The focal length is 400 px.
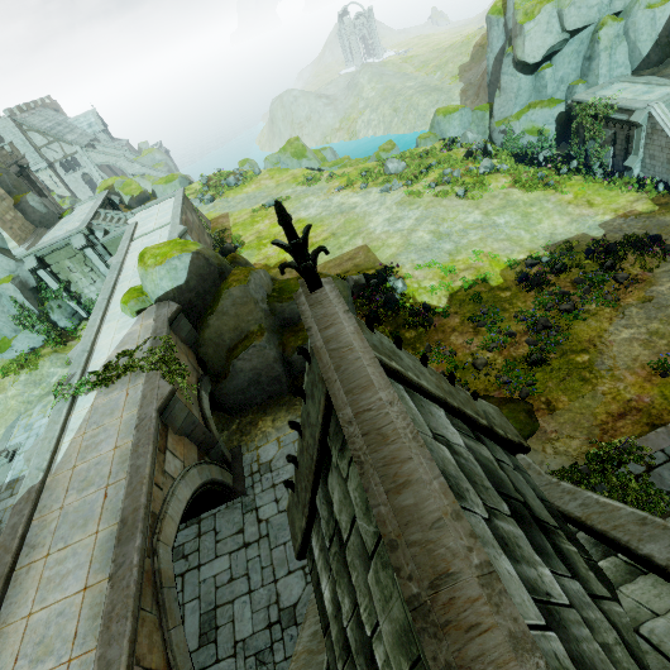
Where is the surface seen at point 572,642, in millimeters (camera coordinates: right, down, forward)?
(1400, 1813, 2375)

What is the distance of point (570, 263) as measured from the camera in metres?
19.3

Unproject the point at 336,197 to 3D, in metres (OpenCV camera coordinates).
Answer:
(0.20, -11.05, 32.43)

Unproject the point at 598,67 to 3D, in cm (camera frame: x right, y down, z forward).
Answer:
(1648, -1670, 2476)

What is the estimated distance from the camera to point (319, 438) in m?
4.09

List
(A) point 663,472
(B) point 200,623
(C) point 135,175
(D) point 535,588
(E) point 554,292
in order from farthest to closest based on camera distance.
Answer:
(C) point 135,175 → (E) point 554,292 → (B) point 200,623 → (A) point 663,472 → (D) point 535,588

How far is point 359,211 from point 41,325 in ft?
77.2

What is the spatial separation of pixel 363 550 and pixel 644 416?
45.7 ft

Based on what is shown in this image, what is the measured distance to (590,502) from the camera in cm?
555

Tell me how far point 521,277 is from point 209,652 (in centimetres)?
1927

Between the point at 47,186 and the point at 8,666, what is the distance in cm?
7235

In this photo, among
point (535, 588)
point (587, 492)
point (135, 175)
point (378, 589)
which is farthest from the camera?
point (135, 175)

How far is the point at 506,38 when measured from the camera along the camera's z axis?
31.2 meters

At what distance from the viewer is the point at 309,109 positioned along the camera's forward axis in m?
72.3

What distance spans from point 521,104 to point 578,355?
861 inches

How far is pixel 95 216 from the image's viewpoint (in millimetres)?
29094

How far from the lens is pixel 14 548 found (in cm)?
1017

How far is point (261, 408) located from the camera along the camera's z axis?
1807 cm

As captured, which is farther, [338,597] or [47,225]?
[47,225]

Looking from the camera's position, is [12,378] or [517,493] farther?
[12,378]

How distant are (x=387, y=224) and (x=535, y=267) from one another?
977 centimetres

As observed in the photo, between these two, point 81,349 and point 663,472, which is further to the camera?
point 81,349

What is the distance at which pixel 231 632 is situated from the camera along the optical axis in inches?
465
